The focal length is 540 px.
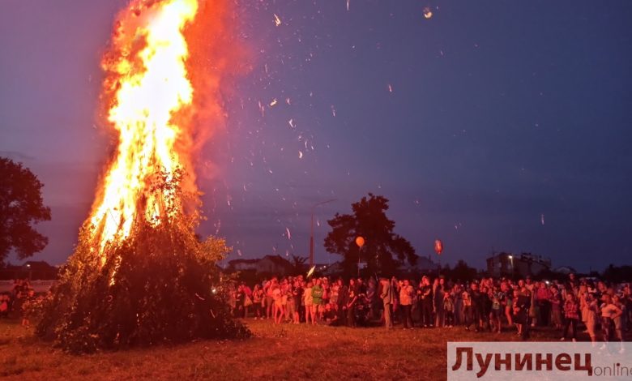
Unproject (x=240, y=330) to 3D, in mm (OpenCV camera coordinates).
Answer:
(-2270, 4188, 16266)

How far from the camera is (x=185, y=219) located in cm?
1662

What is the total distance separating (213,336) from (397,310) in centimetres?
975

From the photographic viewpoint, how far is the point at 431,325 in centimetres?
2095

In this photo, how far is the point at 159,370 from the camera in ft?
37.9

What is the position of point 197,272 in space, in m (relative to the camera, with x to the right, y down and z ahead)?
(-3.51, 2.43, 16.03)

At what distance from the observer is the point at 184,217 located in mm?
16594

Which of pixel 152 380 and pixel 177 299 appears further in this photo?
pixel 177 299

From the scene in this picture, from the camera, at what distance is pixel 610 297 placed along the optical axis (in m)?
15.1

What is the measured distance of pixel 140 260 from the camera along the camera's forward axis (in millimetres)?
15047

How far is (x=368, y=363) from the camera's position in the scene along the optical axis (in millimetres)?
12203

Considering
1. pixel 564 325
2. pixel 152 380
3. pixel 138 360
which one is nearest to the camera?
pixel 152 380

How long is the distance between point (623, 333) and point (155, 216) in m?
13.5

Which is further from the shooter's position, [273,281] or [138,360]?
[273,281]

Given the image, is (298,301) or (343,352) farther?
(298,301)

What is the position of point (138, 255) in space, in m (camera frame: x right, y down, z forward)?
(-4.94, 1.81, 15.08)

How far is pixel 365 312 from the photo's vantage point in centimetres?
2142

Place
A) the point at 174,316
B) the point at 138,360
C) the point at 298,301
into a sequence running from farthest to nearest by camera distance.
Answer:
1. the point at 298,301
2. the point at 174,316
3. the point at 138,360

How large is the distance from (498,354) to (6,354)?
40.7 feet

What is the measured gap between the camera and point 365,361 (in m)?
12.4

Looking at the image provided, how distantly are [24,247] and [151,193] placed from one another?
31123mm

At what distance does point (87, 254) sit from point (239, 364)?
6.62 meters

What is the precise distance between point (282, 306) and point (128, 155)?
9913mm
